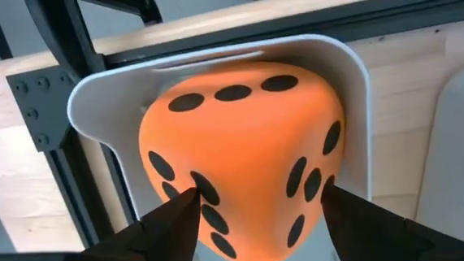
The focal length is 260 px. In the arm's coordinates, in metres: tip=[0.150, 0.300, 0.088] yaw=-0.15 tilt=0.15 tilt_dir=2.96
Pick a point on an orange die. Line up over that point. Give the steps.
Orange die: at (242, 163)
Where the gripper would land: (260, 195)
Offset right in the picture ≈ -0.006 m
Offset up in the picture ≈ 0.019 m
Picture right, in the arm's axes = (cos(yaw), sin(yaw)) = (cos(-0.15), sin(-0.15)) = (0.989, -0.149)
Picture up, in the arm's axes = (-sin(yaw), cos(yaw)) = (0.149, 0.989)
Move = offset right · picture right + offset up · picture up = -0.006 · (0.989, -0.149) + 0.019 · (0.149, 0.989) = (-0.003, 0.020) m
Target = tip + move = (0.150, 0.300) + (-0.003, 0.020) = (0.147, 0.320) m
Length of the move = √((-0.003)² + 0.020²) = 0.02022 m
Lined up before the move (within 0.02 m)? 0.02022 ≥ 0.02, so no
